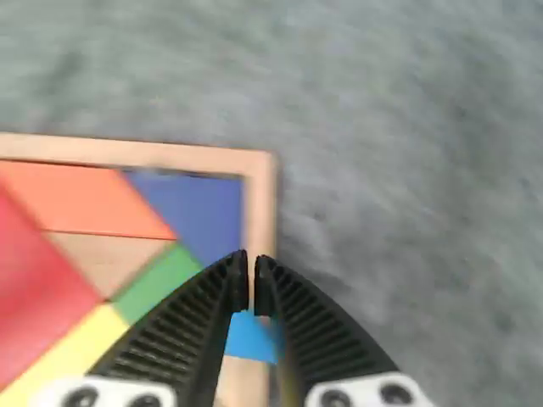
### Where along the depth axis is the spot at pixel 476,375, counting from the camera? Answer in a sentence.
I'd say 0.166 meters.

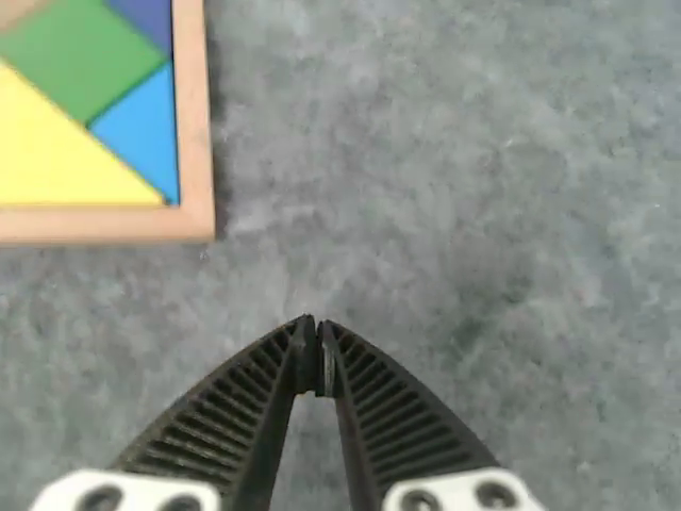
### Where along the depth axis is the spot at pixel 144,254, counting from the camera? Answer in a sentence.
I'd say 0.149 meters.

